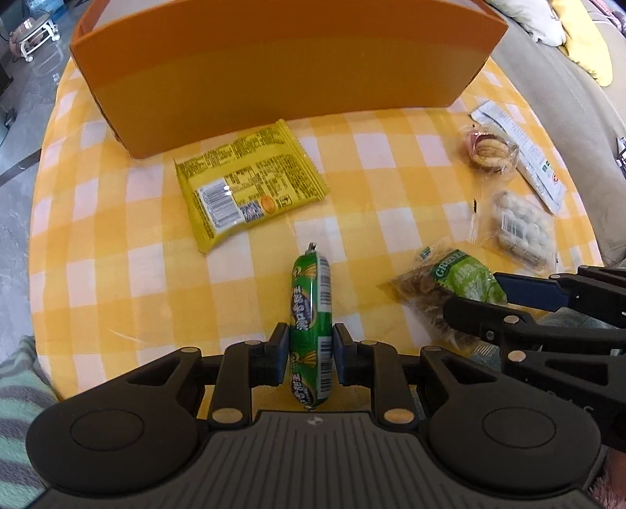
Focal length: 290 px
**camera to the yellow packet at column 250, row 184 distance pls**
17.4 cm.

**the depth at the spot at column 293, row 194?**
17.7 cm.

**The yellow packet at column 250, row 184 and the green sausage stick at column 311, row 309: distance?**
8.7 cm.

**Now find how far the orange box at column 282, row 67 is from the yellow checked table at column 117, row 219.**
14.7 cm.

**Is it the case that the yellow checked table at column 117, row 219 is closer to the camera than the green sausage stick at column 311, row 309? Return a boolean.**
False

**I'm checking: the spot at column 119, row 99 further than 9 cm from the camera? Return a boolean.**
True

**How far is the orange box at column 282, row 67 from where the picture was taken?**
14.9 cm.

**What's the camera's distance to the spot at column 382, row 93?**
20.0 cm.

